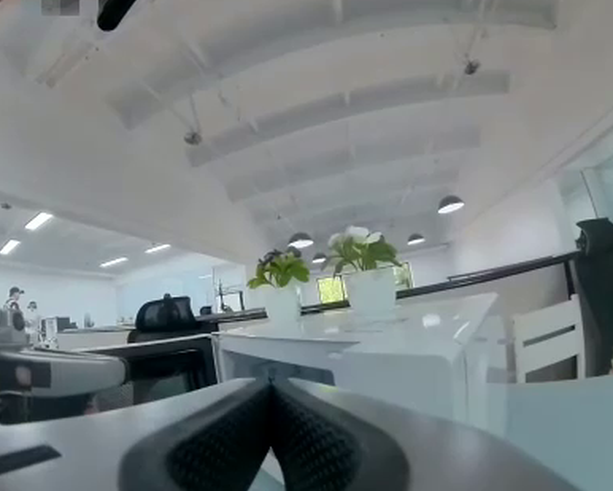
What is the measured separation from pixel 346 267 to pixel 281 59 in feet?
10.04

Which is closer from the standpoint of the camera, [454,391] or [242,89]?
[454,391]

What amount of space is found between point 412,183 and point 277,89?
3657 millimetres

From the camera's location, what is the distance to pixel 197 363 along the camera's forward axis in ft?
1.27

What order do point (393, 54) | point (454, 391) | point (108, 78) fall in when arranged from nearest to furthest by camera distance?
point (454, 391) < point (108, 78) < point (393, 54)

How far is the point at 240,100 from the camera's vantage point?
294.2 cm

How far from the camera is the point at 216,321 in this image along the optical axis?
45.24 inches

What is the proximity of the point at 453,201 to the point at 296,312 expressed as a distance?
491.1 cm

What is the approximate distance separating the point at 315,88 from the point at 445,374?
3.66 m

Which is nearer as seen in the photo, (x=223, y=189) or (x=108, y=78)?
(x=108, y=78)

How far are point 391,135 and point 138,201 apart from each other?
14.146ft

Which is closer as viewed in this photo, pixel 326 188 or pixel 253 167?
pixel 253 167

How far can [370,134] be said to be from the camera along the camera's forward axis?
4.07 m

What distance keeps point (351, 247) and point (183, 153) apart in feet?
13.67

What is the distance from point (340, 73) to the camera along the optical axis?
283.2 cm

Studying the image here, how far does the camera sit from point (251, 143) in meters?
3.75

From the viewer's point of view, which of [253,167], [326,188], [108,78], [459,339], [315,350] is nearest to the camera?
[459,339]

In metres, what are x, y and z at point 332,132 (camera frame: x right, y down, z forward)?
(0.470, -1.920, 3.942)

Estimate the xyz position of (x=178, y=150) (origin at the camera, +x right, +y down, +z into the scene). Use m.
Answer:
(-2.056, -1.605, 3.484)

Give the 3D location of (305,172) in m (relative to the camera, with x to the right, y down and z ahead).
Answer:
(-0.001, -1.478, 4.782)

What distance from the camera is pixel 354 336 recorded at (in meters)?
0.23

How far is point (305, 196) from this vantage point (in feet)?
17.55

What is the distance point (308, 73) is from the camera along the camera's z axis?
276.1cm
